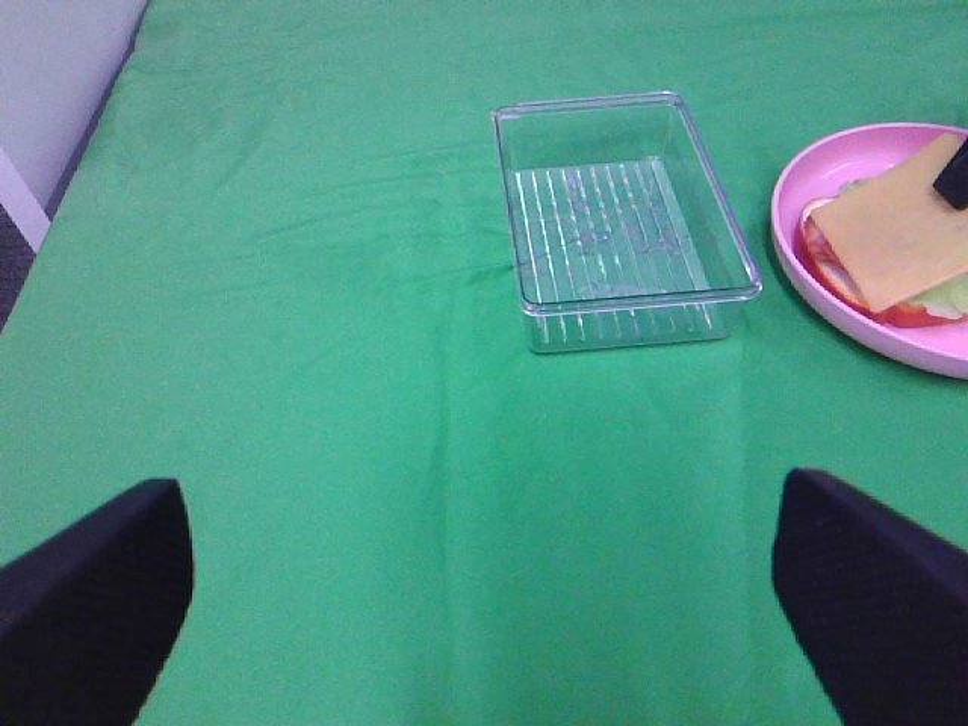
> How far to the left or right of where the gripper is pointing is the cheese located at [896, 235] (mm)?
right by 254 millimetres
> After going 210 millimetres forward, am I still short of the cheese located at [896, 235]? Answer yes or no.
yes
